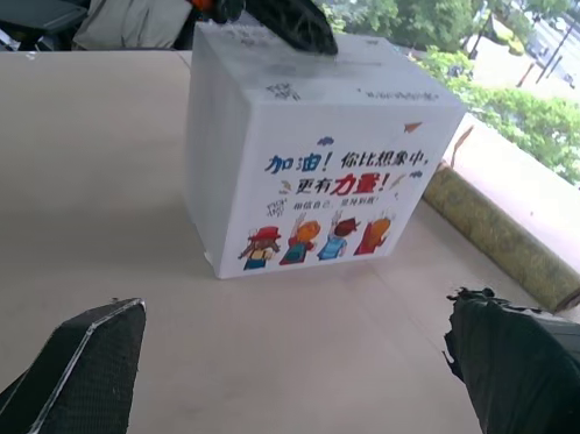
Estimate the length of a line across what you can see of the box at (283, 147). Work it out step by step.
Physical size ≈ 19.0 cm
Endpoints: (186, 147), (445, 147)
Size in pixels = 445 - 186 = 259 px
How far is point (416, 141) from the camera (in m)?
0.304
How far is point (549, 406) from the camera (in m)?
0.069
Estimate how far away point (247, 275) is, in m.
0.334
